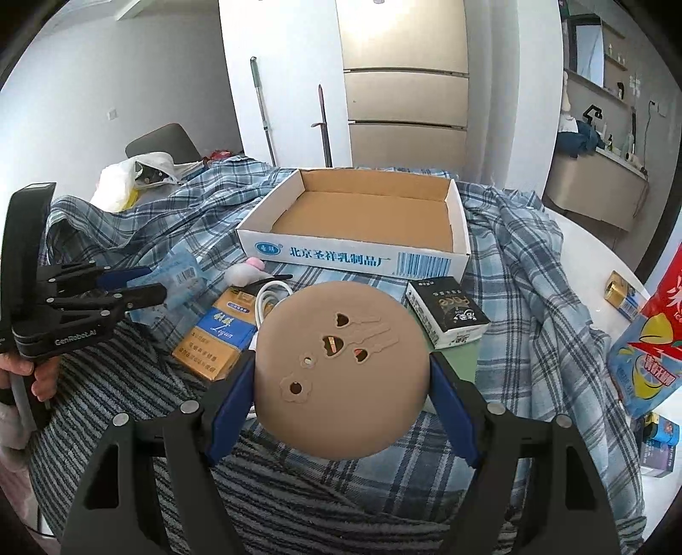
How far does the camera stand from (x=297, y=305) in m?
0.11

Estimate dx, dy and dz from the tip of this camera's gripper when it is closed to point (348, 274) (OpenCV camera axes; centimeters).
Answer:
(0.7, -4.7, 13.4)

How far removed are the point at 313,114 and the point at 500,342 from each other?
170.7cm

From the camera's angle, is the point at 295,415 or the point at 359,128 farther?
the point at 359,128

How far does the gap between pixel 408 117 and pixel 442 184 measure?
81.9 centimetres

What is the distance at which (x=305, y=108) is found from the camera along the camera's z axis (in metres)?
1.40

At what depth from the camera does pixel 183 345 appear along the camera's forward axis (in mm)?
187

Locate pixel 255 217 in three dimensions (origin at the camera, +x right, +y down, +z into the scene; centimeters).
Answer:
(-10.1, -8.1, 29.9)

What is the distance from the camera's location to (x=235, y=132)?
2.96 m

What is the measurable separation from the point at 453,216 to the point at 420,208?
0.06m

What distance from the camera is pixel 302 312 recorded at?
11.2 cm

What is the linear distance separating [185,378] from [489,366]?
0.780 ft

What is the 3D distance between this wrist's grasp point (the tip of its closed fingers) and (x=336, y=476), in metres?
0.08

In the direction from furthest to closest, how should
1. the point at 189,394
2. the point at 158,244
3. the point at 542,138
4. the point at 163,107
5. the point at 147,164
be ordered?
the point at 163,107, the point at 542,138, the point at 147,164, the point at 158,244, the point at 189,394

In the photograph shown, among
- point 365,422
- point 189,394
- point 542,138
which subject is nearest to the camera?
point 365,422

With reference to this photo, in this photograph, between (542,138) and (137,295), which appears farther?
(542,138)

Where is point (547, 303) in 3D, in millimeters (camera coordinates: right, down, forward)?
(176, 16, 171)

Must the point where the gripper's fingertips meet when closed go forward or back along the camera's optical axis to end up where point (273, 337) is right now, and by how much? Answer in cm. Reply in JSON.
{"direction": "back", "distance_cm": 2.4}

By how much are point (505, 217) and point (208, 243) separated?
391 millimetres

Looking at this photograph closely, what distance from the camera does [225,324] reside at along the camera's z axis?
8.08 inches

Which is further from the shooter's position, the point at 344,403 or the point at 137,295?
the point at 137,295

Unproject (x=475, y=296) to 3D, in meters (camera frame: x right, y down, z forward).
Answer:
(0.130, 0.011, 0.228)

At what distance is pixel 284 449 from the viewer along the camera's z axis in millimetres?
147

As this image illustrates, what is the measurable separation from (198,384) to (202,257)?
19.3 centimetres

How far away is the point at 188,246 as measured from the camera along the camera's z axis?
12.69 inches

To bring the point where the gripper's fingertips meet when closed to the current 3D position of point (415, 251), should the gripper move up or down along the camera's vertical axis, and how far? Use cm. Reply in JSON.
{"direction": "up", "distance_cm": 6.6}

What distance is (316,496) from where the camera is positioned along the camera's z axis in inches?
4.04
